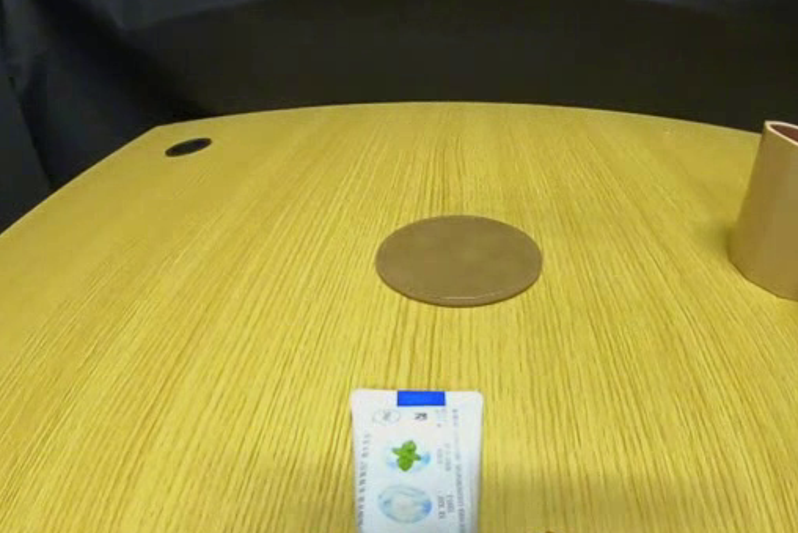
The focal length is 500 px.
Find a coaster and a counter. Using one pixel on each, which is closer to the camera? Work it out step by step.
Coaster: pixel (459, 263), depth ≈ 26.8 cm
Counter: pixel (104, 400), depth ≈ 18.7 cm
Comparison: 18.7 < 26.8
Closer: counter
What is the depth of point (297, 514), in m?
0.15
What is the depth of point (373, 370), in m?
0.21
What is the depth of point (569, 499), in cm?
15.9
